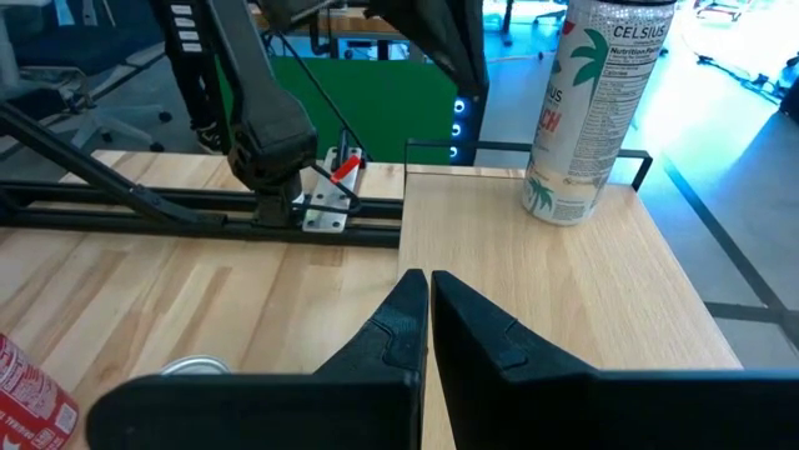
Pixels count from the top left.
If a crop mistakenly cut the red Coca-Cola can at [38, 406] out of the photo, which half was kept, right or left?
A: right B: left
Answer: A
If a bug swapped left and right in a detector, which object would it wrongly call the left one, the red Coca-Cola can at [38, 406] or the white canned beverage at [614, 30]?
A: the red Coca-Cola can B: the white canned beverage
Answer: B
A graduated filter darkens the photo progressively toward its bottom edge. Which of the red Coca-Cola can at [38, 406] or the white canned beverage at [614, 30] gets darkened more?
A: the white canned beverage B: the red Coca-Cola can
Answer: B
